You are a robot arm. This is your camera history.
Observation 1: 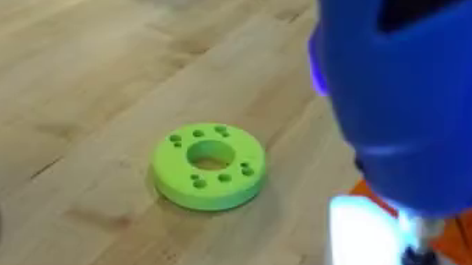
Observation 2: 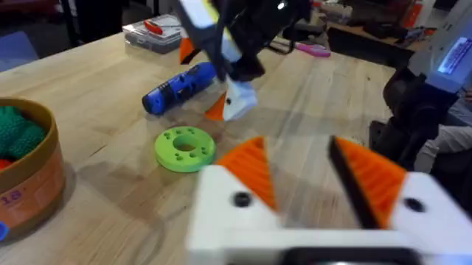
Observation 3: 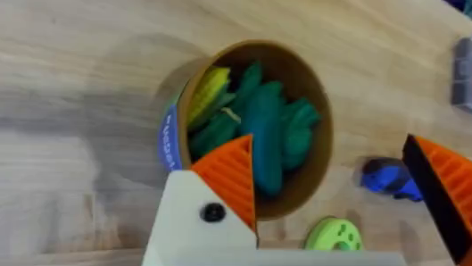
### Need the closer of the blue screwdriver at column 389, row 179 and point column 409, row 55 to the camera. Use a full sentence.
Between the blue screwdriver at column 389, row 179 and point column 409, row 55, the one more in the foreground is the blue screwdriver at column 389, row 179.

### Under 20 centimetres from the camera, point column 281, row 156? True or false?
false

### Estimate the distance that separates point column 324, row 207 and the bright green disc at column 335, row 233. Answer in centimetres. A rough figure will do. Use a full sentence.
Taking depth into account, point column 324, row 207 and the bright green disc at column 335, row 233 are 3 centimetres apart.

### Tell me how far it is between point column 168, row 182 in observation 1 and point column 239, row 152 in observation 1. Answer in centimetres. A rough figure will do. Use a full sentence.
The Euclidean distance from point column 168, row 182 in observation 1 to point column 239, row 152 in observation 1 measures 6 centimetres.

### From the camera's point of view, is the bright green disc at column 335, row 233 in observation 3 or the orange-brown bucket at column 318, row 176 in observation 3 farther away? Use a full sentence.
Between the orange-brown bucket at column 318, row 176 in observation 3 and the bright green disc at column 335, row 233 in observation 3, the one lying at greater depth is the bright green disc.

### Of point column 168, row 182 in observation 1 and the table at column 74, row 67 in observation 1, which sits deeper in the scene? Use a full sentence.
Of point column 168, row 182 in observation 1 and the table at column 74, row 67 in observation 1, the more remote from the camera is the table at column 74, row 67 in observation 1.

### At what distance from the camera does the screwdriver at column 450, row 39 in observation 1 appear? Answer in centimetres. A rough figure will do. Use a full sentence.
In camera coordinates, the screwdriver at column 450, row 39 in observation 1 has a depth of 9 centimetres.

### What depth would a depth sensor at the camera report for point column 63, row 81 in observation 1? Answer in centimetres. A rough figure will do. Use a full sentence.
The camera sees point column 63, row 81 in observation 1 at a depth of 51 centimetres.

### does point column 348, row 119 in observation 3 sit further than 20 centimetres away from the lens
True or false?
true

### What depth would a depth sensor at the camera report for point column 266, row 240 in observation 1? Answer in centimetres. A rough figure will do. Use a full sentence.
The camera depth at point column 266, row 240 in observation 1 is 37 centimetres.

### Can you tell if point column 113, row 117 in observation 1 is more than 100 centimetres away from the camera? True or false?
false

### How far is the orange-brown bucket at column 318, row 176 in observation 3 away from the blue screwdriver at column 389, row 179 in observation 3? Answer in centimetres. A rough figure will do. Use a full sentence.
From the orange-brown bucket at column 318, row 176 in observation 3 to the blue screwdriver at column 389, row 179 in observation 3 it is 20 centimetres.

